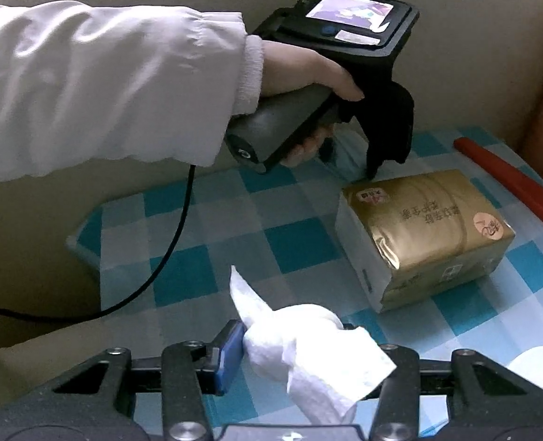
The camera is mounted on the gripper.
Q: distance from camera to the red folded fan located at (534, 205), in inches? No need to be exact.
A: 14 in
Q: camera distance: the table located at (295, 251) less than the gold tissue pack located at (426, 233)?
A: no
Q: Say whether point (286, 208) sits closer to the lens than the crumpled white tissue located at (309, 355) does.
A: no
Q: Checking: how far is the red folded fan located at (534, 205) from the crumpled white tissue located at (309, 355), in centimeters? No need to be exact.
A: 41 cm
